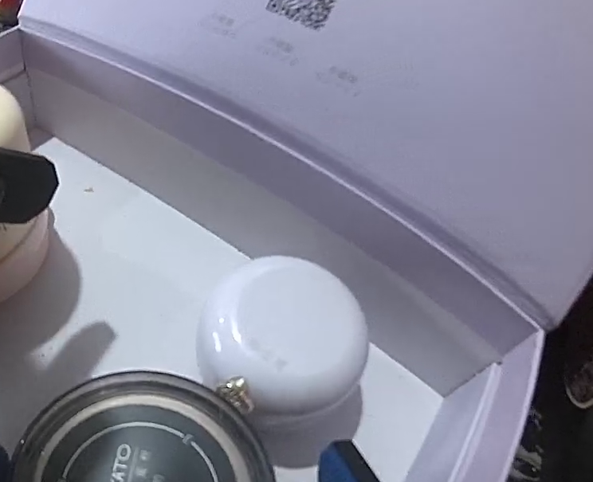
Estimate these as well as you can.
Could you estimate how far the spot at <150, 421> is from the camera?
Close to 10.8 cm.
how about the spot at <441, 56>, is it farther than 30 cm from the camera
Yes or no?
no
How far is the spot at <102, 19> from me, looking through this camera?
I'd say 15.5 cm.
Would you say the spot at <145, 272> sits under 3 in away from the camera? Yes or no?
no
